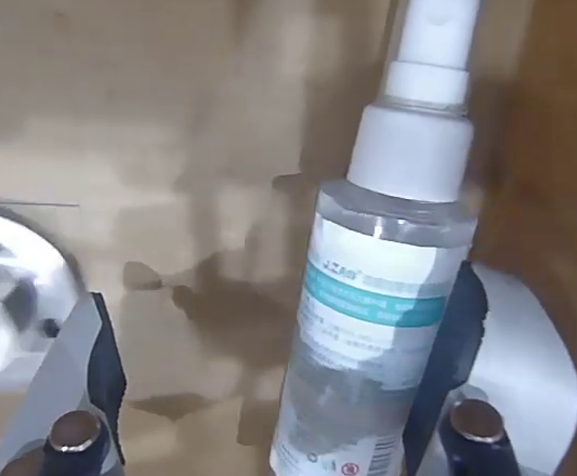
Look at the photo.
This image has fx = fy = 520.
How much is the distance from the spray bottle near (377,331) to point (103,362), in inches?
approx 2.4 in
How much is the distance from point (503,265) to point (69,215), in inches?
approx 4.8 in
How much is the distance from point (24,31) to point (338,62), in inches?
approx 3.1 in
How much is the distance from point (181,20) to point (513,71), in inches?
approx 3.6 in
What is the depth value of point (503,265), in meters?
Approximately 0.146 m.
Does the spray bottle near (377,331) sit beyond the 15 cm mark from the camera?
No
